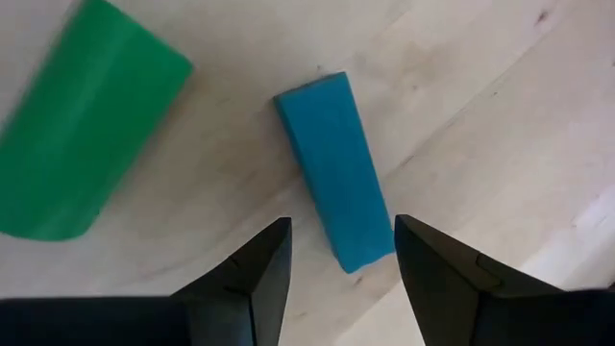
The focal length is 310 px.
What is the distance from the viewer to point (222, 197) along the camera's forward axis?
118 mm

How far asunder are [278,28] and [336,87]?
30 millimetres

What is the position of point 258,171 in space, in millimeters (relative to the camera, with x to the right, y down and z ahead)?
(-20, -1, 119)

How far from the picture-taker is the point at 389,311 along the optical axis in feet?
0.50

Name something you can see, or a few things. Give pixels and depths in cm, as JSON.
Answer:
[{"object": "green cylinder", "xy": [82, 135], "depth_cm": 7.9}, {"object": "small teal-blue bar", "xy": [335, 166], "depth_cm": 11.2}]

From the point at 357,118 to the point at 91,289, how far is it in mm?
115

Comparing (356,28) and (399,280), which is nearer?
(356,28)

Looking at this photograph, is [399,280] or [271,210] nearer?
[271,210]

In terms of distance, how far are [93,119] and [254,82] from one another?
0.05 m

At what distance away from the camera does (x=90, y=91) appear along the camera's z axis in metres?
0.08

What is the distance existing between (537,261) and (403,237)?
0.13 m

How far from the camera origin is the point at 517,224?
16.1cm

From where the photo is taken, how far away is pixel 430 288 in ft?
0.26

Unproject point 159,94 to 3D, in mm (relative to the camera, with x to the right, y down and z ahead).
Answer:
(-40, -21, 82)

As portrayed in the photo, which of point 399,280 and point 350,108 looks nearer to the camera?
point 350,108

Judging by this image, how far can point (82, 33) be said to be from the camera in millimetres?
74

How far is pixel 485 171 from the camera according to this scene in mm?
147

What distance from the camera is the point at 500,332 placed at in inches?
2.16
